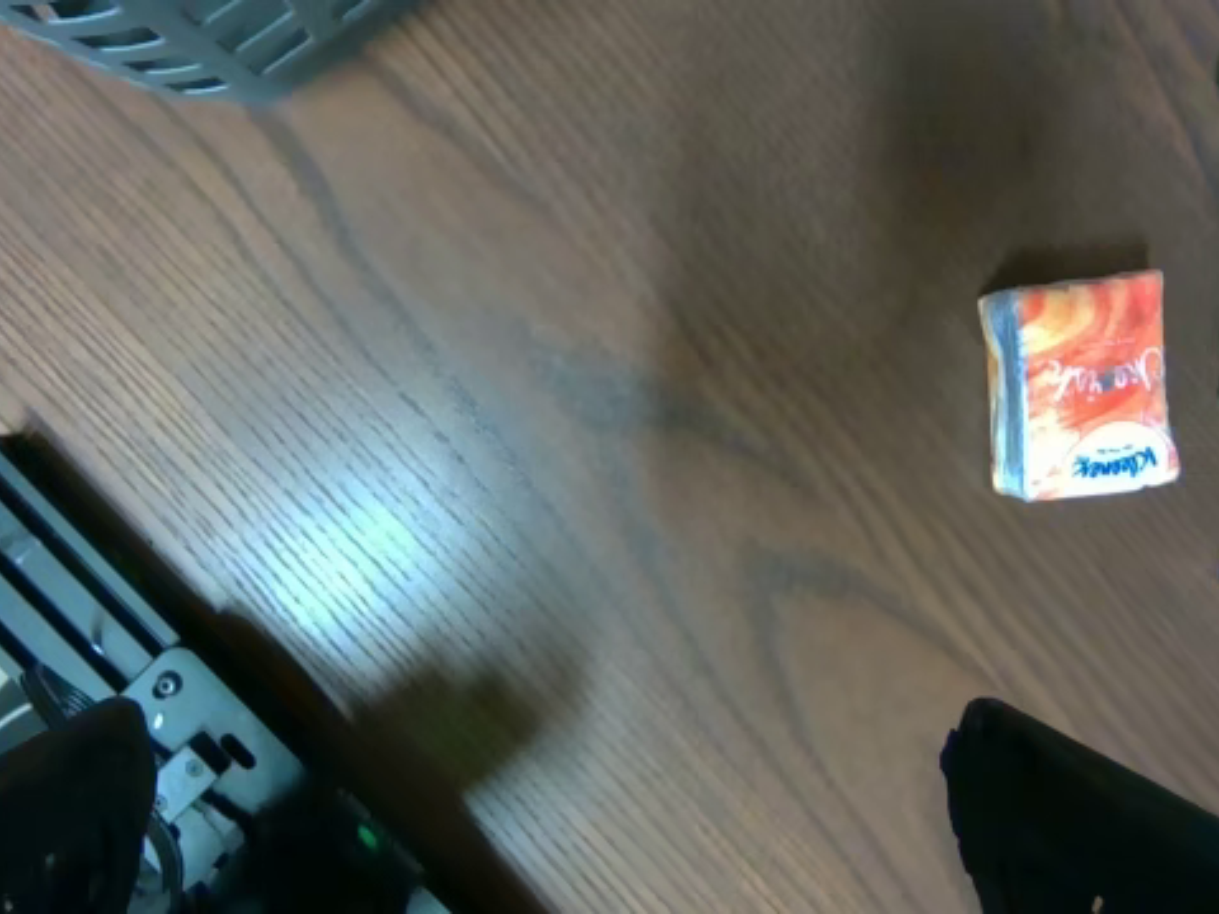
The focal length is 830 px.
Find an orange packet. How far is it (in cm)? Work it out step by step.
Pixel: (1075, 331)
Endpoints: (1069, 284), (1087, 494)
Apparent size = √((1087 - 1069)² + (494 - 284)²) = 211 px
Real size ≈ 7.1 cm
Distance = focal length × real size / apparent size = 830 × 7.1 / 211 = 27.9 cm
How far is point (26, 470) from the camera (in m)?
0.312
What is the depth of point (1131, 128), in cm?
29.5
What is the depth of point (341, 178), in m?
0.310
